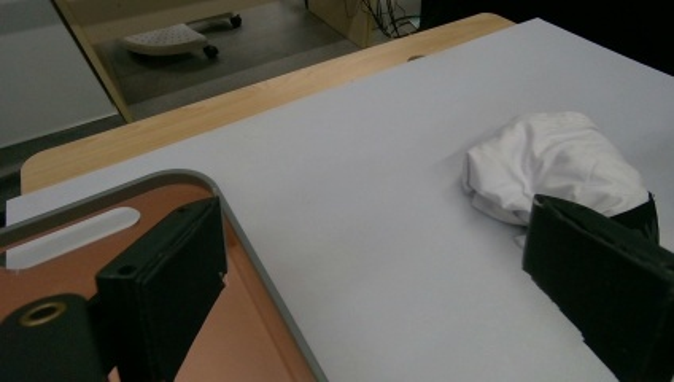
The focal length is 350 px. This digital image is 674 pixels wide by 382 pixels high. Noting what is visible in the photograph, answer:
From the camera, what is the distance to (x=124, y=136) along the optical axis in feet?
1.408

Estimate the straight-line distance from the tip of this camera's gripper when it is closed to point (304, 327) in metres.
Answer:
0.178

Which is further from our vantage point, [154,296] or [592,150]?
[592,150]

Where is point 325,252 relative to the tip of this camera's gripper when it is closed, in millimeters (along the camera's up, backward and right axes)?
(-46, -188, -20)

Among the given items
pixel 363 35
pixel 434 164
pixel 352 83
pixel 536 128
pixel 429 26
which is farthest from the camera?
pixel 363 35

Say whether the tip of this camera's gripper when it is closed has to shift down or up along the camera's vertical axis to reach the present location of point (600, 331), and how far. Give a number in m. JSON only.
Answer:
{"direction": "down", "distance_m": 0.022}

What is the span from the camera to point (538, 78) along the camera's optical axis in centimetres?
48.5

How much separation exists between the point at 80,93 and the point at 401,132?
1285mm

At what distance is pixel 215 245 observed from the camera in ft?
0.285

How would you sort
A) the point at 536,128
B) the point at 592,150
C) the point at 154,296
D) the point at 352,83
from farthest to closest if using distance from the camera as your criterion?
the point at 352,83
the point at 536,128
the point at 592,150
the point at 154,296

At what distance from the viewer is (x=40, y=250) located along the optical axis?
26.7 centimetres

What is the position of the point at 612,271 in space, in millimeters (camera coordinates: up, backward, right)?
(-16, -66, 54)

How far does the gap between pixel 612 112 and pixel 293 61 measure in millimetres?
1496

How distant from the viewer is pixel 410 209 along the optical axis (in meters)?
0.333

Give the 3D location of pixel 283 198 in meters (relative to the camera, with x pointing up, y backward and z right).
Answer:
(-0.007, -0.342, -0.053)

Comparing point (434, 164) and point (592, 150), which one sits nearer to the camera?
point (592, 150)

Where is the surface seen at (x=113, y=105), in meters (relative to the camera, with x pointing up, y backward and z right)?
(0.322, -1.291, -0.843)

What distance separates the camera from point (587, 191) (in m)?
0.251

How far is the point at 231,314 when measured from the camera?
26.1cm

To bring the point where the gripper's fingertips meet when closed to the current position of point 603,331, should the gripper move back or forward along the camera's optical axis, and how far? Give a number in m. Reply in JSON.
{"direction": "back", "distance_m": 0.044}

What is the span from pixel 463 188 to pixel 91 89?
4.476 feet

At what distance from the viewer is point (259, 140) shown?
396 mm

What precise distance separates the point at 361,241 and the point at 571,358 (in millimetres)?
177

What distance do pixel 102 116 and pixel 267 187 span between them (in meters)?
1.279

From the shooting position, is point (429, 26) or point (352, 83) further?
point (429, 26)

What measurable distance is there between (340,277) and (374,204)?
0.084m

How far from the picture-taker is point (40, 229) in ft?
0.705
